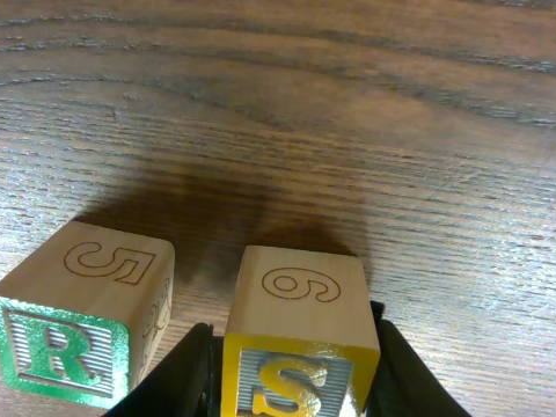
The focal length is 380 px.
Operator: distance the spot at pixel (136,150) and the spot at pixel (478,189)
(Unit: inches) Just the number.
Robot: 3.2
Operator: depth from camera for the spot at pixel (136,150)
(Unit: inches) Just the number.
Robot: 3.5
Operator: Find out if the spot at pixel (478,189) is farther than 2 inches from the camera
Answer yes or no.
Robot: Yes.
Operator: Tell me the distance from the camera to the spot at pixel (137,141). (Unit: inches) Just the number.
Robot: 3.5
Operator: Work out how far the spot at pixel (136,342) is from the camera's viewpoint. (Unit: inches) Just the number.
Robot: 3.2
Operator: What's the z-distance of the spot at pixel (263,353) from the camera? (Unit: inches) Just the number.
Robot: 2.9
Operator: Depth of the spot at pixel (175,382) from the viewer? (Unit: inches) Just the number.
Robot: 2.6
